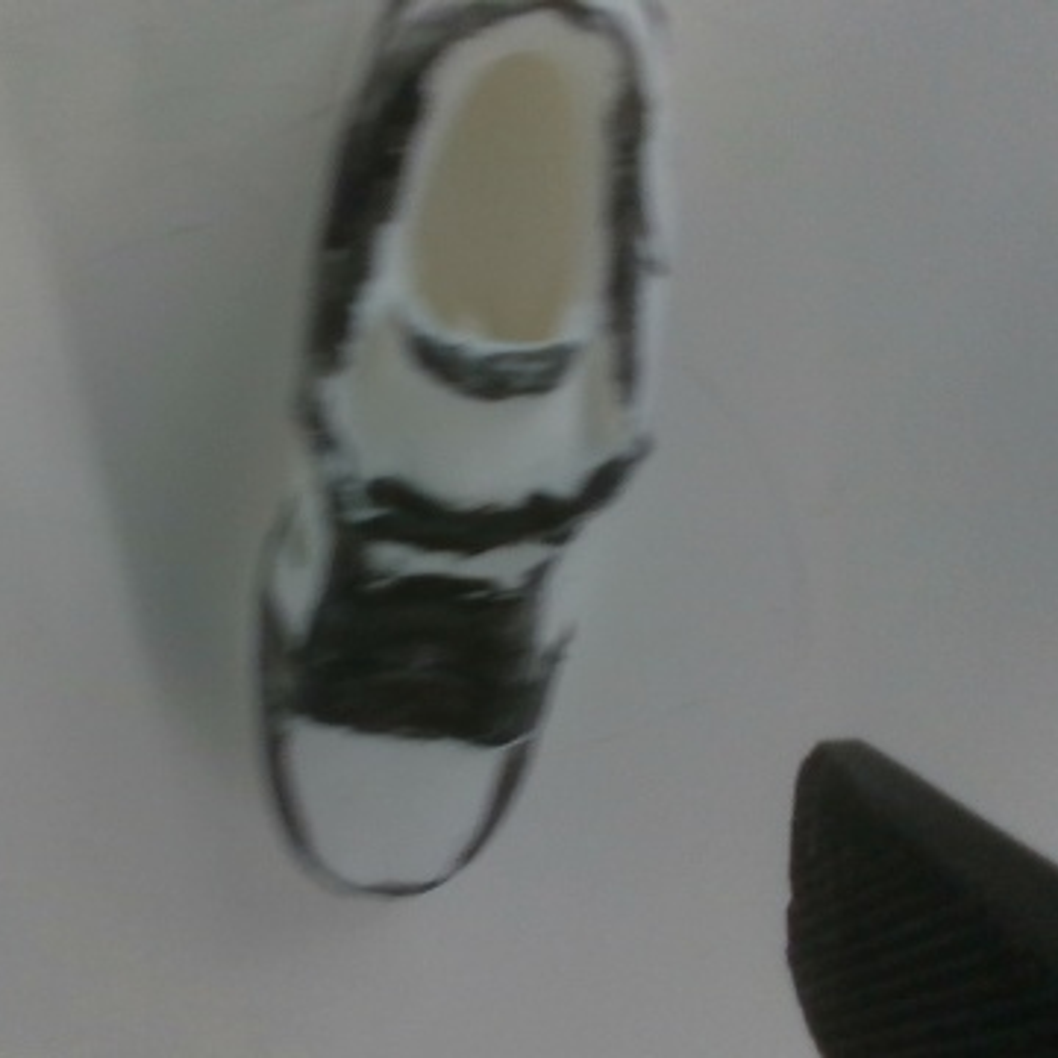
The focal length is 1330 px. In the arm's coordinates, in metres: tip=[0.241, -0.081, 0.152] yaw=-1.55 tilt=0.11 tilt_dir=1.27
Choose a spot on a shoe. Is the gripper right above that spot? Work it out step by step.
Shoe: pixel (459, 621)
Where the gripper would land: (435, 559)
Error right in the picture ≈ 0.003 m
Error up in the picture ≈ -0.011 m
Picture right, in the arm's axes = (cos(yaw), sin(yaw)) = (cos(-1.55), sin(-1.55)) = (0.021, -1.000)
Picture up, in the arm's axes = (-sin(yaw), cos(yaw)) = (1.000, 0.021)
Move = error right * picture right + error up * picture up = 0.003 * (0.021, -1.000) + (-0.011) * (1.000, 0.021) = (-0.011, -0.003) m
Goal = tip + move = (0.241, -0.081) + (-0.011, -0.003) = (0.230, -0.084) m
Length of the move = sqrt((-0.011)^2 + (-0.003)^2) = 0.011 m
Lined up (within 0.02 m)? 0.011 < 0.02, so yes
